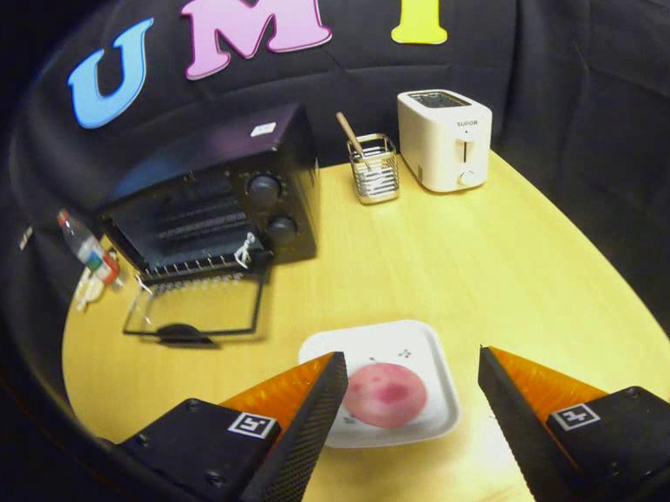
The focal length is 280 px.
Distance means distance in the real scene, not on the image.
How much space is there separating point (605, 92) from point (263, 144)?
2.470 feet

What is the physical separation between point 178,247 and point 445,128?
0.496 m

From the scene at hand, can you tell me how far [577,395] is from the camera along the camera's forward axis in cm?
6.3

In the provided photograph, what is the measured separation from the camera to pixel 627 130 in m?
0.323

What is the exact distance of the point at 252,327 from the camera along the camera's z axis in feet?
1.058

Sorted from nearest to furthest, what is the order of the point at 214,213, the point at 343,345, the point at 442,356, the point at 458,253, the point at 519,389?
the point at 519,389 → the point at 442,356 → the point at 343,345 → the point at 458,253 → the point at 214,213

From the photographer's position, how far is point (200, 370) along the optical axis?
0.310 meters

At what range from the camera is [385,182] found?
453 millimetres

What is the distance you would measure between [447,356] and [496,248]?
19.5 centimetres

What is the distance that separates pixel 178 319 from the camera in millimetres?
380

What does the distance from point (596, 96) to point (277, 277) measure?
83.1cm

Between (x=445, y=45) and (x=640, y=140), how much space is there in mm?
567

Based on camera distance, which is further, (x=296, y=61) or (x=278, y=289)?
(x=296, y=61)

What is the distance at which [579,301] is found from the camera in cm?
25.1

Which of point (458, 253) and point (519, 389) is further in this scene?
point (458, 253)

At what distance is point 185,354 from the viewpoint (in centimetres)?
33.4

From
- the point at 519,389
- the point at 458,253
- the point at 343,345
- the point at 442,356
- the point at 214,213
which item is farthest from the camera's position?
the point at 214,213

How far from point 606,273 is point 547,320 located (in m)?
0.144

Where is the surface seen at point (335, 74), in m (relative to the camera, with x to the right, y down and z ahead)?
(-0.030, -0.476, 0.555)

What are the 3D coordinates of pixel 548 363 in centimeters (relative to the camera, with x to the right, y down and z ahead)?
(21.2, 14.5, 21.4)

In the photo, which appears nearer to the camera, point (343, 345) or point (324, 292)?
point (343, 345)

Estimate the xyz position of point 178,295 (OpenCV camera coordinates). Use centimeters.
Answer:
(-26.1, 8.3, 40.9)

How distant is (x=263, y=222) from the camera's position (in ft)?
1.158
